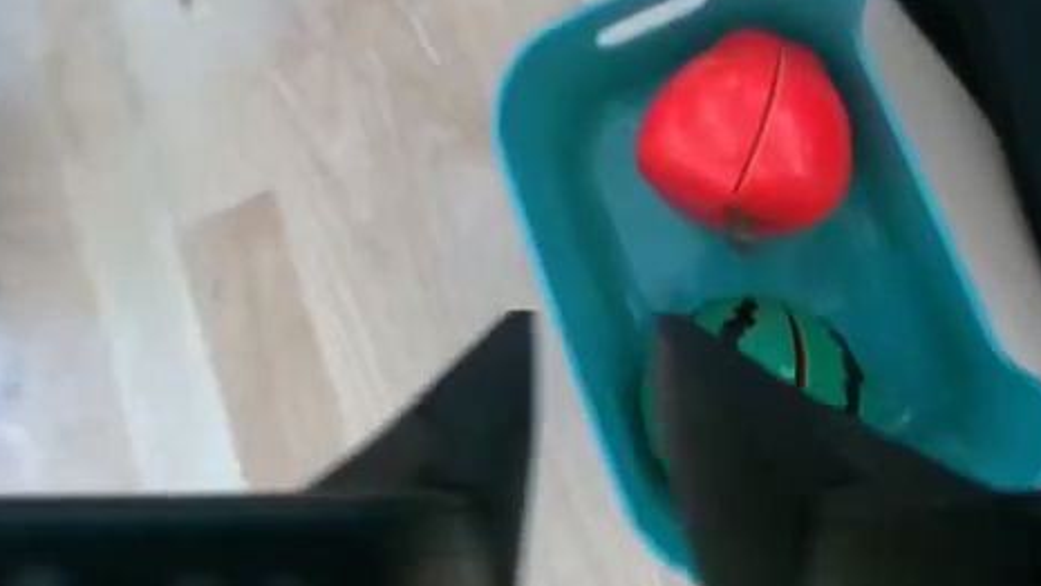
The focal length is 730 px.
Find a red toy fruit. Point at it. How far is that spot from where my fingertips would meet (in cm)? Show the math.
Where the fingertips would meet: pixel (599, 350), depth ~ 11.0 cm
Red toy fruit: pixel (742, 146), depth ~ 17.9 cm
Ahead = object depth - fingertip depth = 17.9 - 11.0 = 6.9 cm
Right of the fingertips ~ 4.2 cm
Down from the fingertips ~ -3.8 cm
Total distance = sqrt(ahead**2 + right**2 + down**2) = sqrt(6.9**2 + 4.2**2 + (-3.8)**2) = 8.9 cm
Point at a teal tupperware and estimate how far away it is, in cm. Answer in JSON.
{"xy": [632, 262], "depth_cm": 23.8}
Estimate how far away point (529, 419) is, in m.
0.092
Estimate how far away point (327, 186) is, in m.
0.274
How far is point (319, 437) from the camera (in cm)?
26.8
